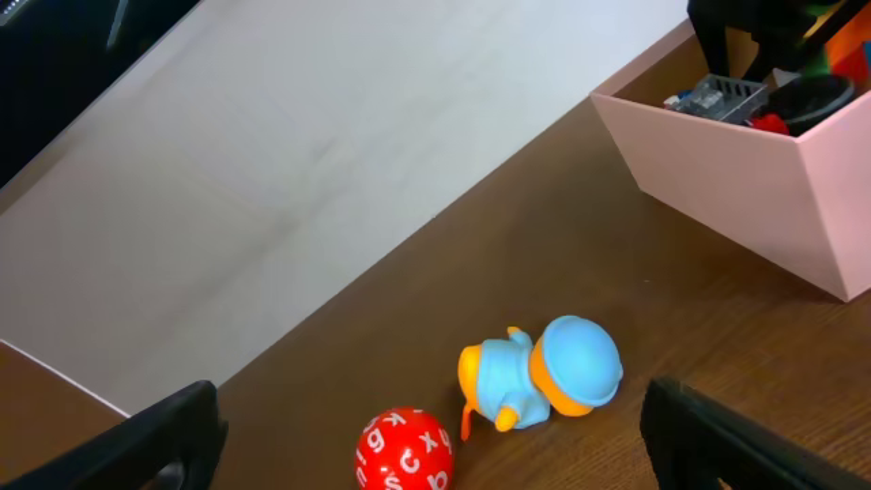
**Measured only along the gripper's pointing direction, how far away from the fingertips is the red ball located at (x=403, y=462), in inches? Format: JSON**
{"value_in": 4.2}

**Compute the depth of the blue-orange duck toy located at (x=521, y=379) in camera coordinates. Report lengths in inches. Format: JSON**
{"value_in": 10.9}

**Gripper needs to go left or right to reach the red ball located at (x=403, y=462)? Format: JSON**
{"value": "left"}

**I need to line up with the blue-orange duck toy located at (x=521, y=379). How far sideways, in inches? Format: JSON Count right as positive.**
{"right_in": 2.1}

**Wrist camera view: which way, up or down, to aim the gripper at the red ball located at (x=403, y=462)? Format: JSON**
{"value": "down"}

